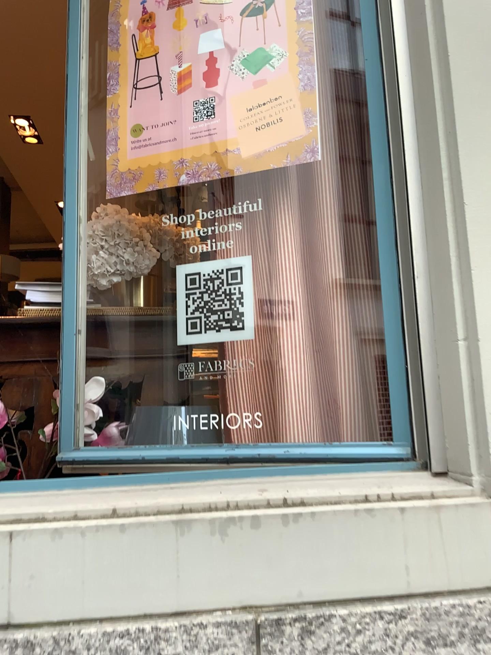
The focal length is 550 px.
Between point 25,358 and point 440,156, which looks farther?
point 25,358

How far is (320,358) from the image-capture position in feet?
4.67

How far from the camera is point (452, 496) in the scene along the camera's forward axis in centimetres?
92

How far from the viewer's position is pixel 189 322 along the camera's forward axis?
1365 millimetres

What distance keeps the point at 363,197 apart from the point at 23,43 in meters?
2.89

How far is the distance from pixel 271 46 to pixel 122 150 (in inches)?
18.9

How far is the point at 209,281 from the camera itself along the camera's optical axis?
1370mm

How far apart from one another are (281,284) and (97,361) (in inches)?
26.3

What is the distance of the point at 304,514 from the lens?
0.89 m

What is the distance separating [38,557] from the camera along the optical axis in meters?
0.83

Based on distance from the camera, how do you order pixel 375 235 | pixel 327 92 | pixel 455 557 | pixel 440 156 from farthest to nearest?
pixel 327 92 → pixel 375 235 → pixel 440 156 → pixel 455 557

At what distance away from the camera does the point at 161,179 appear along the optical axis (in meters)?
1.47

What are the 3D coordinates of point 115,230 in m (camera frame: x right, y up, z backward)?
(-0.40, 0.28, -1.67)

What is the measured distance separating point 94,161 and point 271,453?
1.04 metres

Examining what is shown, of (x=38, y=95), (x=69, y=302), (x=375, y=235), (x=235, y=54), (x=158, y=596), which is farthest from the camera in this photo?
(x=38, y=95)

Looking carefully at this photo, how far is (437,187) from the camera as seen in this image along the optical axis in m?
1.06

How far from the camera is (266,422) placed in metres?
1.41

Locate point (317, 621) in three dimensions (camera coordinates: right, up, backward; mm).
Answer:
(111, -459, -833)

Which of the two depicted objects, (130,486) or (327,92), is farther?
(327,92)

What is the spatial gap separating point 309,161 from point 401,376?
643 mm

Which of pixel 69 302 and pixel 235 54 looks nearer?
pixel 235 54

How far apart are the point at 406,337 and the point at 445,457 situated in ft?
0.81

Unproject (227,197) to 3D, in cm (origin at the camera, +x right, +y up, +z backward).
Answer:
(-5, 34, -150)
